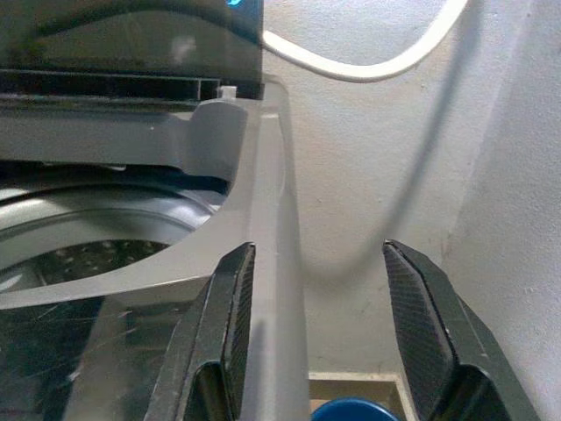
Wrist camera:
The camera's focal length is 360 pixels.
nearer the camera, the spot at pixel [548, 235] or the spot at pixel [239, 339]:
the spot at pixel [239, 339]
the spot at pixel [192, 409] depth value:
6.3 cm
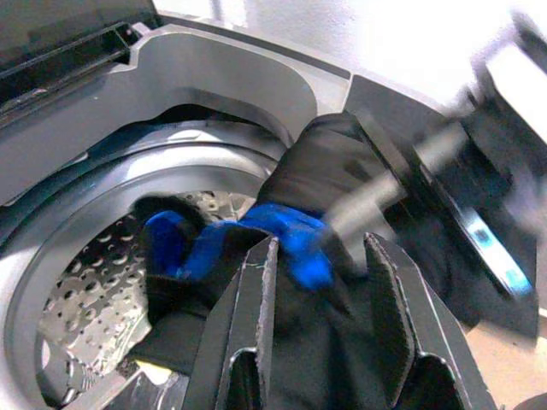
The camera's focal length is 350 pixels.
nearer the camera, the spot at pixel [102, 83] or the spot at pixel [100, 160]:
the spot at pixel [102, 83]
the spot at pixel [275, 196] depth value:
25.0 cm
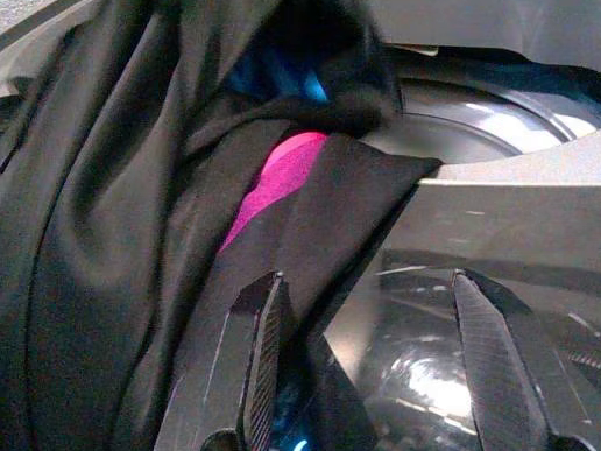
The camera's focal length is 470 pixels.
nearer the camera, the spot at pixel [598, 206] or the spot at pixel [90, 180]:
the spot at pixel [598, 206]
the spot at pixel [183, 129] depth value:
14.8 cm
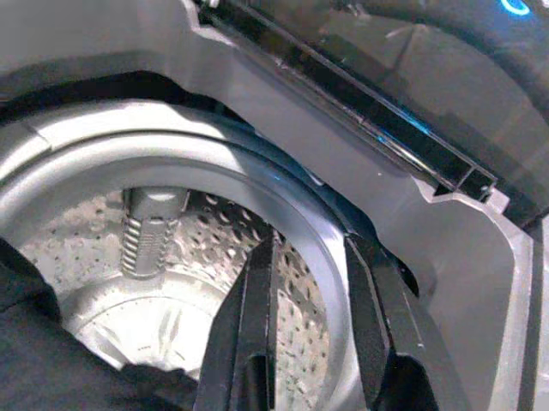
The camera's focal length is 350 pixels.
nearer the camera, the spot at pixel [316, 376] or the spot at pixel [27, 122]:
the spot at pixel [27, 122]
the spot at pixel [99, 259] depth value:
53.3 cm
